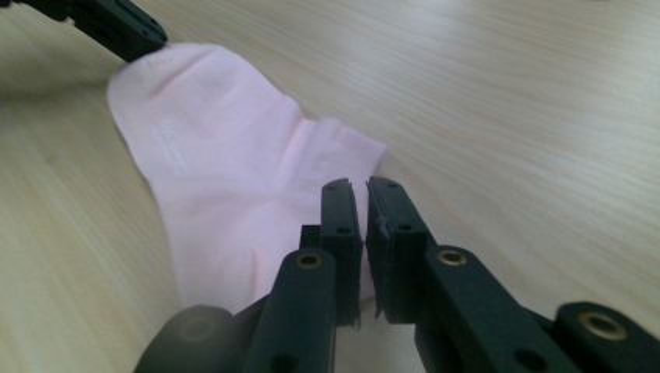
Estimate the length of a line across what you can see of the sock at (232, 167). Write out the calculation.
Physical size ≈ 9.5 cm
Edge pixels: (156, 196), (345, 125)
Size in the image = √((345 − 156)² + (196 − 125)²) = 202 px
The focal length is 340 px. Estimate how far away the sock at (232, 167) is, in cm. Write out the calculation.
Distance from the camera = focal length × physical size ÷ size in the image = 340 × 9.5 ÷ 202 = 16.0 cm
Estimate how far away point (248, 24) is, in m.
0.248
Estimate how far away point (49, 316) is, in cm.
12.1
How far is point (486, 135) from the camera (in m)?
0.169
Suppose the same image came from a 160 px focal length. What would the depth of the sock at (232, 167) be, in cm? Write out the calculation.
Distance from the camera = focal length × physical size ÷ size in the image = 160 × 9.5 ÷ 202 = 7.5 cm
